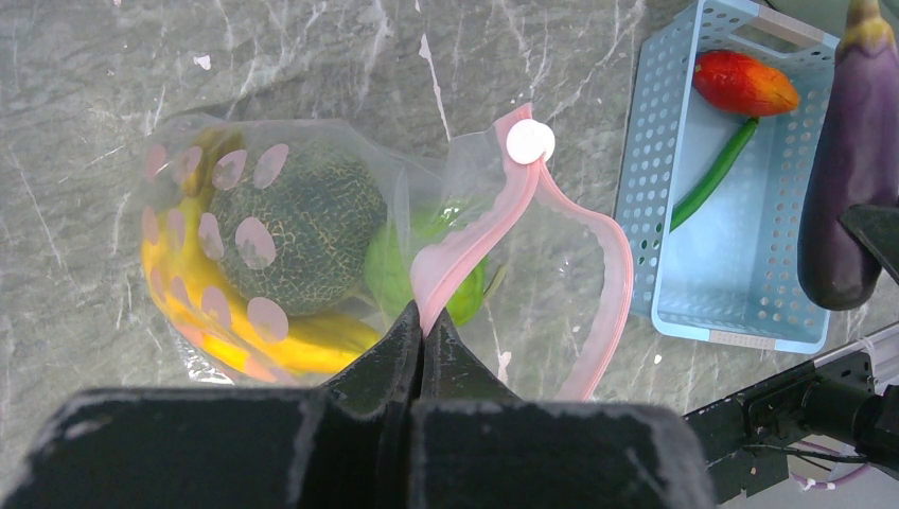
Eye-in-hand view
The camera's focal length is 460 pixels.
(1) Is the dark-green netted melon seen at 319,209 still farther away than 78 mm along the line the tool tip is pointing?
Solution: yes
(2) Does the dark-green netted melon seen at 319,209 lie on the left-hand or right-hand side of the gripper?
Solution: left
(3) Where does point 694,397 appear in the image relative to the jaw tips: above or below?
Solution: Point 694,397 appears below the jaw tips in the image.
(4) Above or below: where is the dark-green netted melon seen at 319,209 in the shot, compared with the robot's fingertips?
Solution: The dark-green netted melon seen at 319,209 appears above the robot's fingertips in the shot.
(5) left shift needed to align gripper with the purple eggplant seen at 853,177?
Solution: no
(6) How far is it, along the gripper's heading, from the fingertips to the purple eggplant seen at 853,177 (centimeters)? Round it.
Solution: Something like 14 cm.
